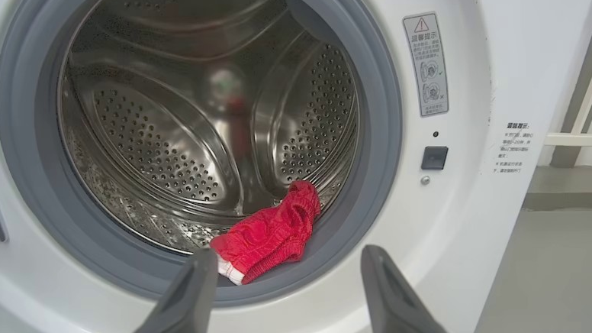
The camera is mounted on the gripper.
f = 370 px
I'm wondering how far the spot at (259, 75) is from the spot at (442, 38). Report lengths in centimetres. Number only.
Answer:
38.2
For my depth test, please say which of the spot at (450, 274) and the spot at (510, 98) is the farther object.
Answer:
spot at (450, 274)
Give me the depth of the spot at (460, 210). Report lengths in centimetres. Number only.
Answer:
36.2
